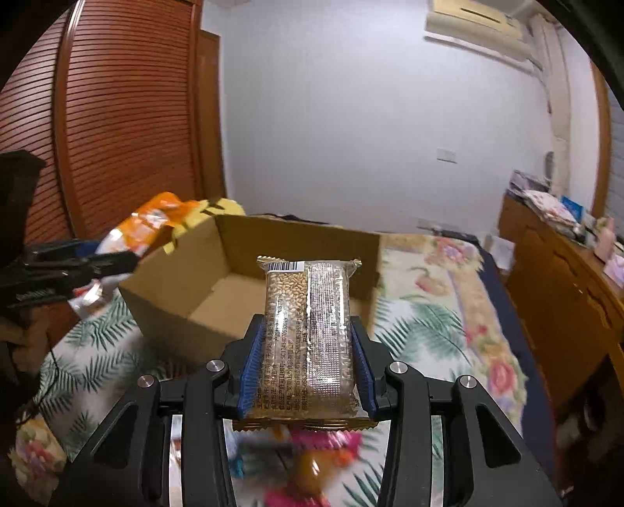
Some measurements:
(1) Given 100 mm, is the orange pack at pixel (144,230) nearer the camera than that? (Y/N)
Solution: N
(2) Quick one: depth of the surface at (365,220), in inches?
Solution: roughly 79.3 in
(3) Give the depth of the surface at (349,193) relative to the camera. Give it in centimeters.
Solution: roughly 193.7 cm
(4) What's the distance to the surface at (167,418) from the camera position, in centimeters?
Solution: roughly 6.1 cm
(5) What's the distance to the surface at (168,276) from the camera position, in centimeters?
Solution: roughly 32.9 cm
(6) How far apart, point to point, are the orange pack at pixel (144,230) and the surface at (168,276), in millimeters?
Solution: roughly 163 mm
